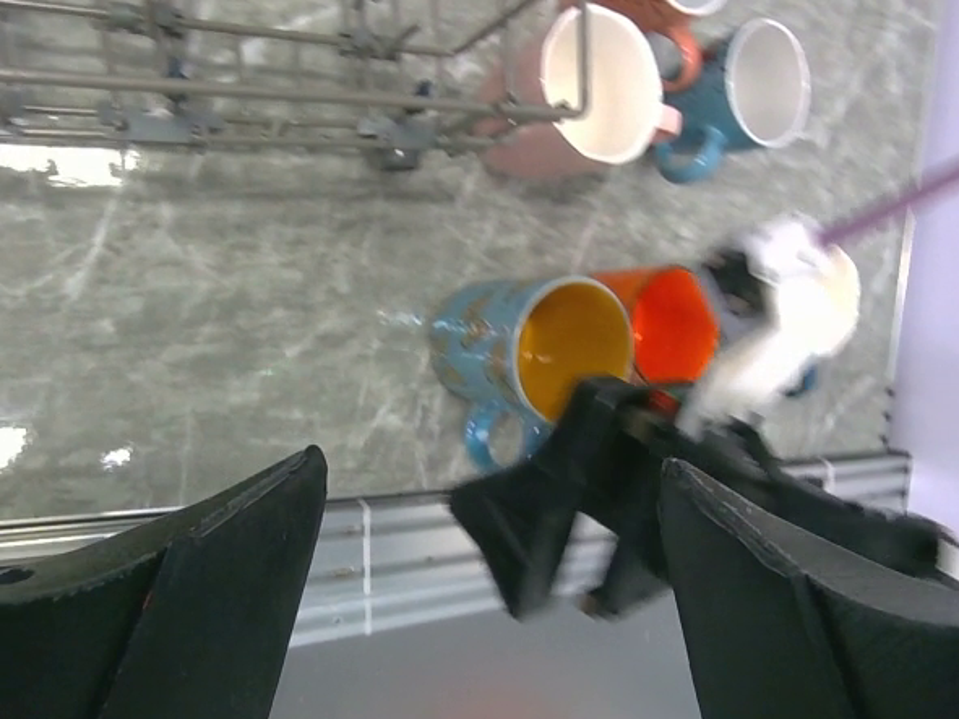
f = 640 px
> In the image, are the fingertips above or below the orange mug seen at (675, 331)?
Below
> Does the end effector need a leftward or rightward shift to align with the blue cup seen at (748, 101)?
Right
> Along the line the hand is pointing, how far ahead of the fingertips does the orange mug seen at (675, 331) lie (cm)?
26.3 cm
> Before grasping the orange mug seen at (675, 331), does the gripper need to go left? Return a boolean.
False
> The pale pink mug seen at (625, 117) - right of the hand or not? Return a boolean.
True
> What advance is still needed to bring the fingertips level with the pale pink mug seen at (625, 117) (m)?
0.283 m
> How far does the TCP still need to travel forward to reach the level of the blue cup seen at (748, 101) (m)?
0.375 m
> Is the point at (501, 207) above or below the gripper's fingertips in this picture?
Above
